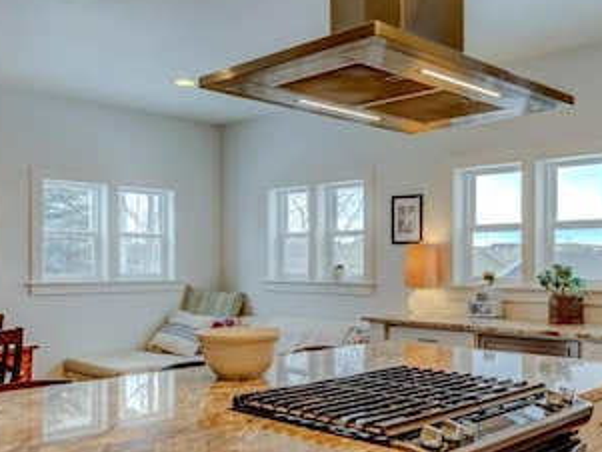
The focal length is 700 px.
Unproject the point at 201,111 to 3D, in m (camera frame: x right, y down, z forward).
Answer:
(-0.88, -1.02, 6.55)

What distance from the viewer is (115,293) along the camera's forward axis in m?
6.41

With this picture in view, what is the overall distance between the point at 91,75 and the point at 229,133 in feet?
6.21

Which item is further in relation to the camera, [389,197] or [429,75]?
[389,197]

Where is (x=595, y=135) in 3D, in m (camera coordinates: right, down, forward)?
(1.84, -0.57, 4.24)

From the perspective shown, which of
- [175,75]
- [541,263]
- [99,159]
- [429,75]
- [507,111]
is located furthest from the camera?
[99,159]

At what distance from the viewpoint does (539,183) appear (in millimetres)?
4574

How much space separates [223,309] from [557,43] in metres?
3.77

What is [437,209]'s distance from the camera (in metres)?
5.16

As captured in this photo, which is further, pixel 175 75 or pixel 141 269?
pixel 141 269

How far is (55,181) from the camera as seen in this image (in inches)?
241

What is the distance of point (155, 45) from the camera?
4671 mm

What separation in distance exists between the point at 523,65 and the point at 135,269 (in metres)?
3.89

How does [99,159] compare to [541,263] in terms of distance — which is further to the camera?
[99,159]

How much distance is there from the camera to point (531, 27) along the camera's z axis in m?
4.03

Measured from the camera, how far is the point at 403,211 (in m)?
5.40

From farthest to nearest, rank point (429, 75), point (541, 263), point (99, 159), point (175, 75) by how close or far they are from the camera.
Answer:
point (99, 159) → point (175, 75) → point (541, 263) → point (429, 75)

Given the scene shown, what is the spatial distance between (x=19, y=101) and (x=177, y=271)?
1.99 m

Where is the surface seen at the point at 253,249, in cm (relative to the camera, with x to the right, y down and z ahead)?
(-44, 23, 682)

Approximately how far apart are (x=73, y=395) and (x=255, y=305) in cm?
465

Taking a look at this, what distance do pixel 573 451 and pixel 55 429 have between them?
1.29 m

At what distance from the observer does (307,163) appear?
247 inches

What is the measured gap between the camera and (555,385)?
2038mm
